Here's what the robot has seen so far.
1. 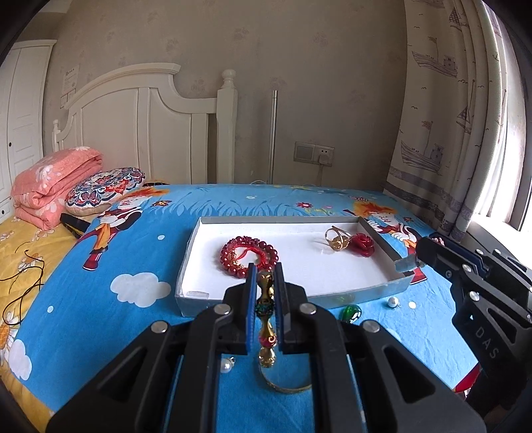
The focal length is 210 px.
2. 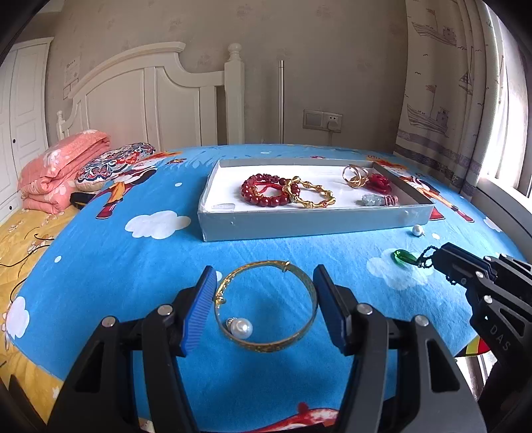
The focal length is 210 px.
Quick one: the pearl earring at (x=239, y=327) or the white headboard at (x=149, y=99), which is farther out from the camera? The white headboard
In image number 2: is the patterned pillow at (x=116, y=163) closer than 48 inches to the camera Yes
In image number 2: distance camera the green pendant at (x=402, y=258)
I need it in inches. 6.5 inches
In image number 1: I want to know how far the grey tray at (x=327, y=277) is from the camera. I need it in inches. 10.0 inches
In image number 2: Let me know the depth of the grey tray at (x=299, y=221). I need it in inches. 7.5 inches
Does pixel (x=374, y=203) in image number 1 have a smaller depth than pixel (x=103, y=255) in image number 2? No
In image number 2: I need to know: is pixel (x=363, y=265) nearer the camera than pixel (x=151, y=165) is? Yes
